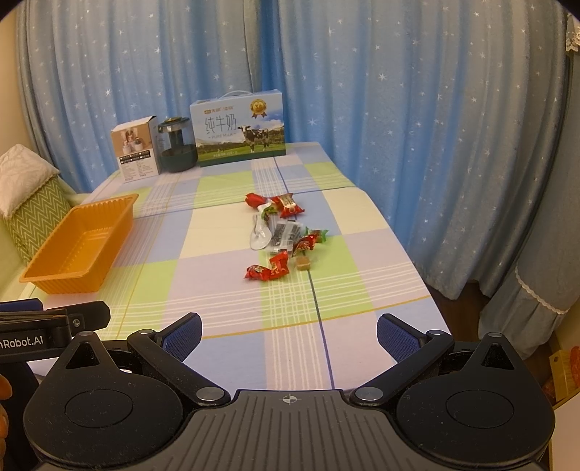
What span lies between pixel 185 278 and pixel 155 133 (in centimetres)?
58.6

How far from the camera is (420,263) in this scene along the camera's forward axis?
130.4 centimetres

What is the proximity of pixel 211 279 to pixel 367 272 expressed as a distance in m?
0.242

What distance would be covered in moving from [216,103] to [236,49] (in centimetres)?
25.3

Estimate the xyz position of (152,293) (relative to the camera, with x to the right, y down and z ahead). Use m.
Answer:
(-0.218, 0.068, 0.394)

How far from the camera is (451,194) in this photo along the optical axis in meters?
1.015

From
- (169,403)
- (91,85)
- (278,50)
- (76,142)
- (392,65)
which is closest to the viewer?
(169,403)

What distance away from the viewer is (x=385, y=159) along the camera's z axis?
37.61 inches

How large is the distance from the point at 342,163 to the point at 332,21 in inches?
21.93

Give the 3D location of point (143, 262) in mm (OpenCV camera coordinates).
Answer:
(-269, 21, 455)

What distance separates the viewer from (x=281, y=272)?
40.0 centimetres

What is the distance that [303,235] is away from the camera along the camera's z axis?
18.71 inches

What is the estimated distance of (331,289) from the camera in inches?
15.21

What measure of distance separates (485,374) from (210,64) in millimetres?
1176

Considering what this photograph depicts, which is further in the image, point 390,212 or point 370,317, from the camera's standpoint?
point 390,212

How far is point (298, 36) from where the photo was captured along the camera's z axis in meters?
0.709

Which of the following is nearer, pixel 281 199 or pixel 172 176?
pixel 281 199

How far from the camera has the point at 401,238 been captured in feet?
4.070

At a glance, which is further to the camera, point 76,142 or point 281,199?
point 76,142

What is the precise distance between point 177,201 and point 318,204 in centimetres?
34.5

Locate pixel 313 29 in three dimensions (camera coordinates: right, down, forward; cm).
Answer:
(8.6, -75.8, 69.7)

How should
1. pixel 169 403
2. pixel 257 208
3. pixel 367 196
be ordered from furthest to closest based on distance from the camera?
pixel 367 196
pixel 257 208
pixel 169 403

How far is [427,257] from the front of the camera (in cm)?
126.2
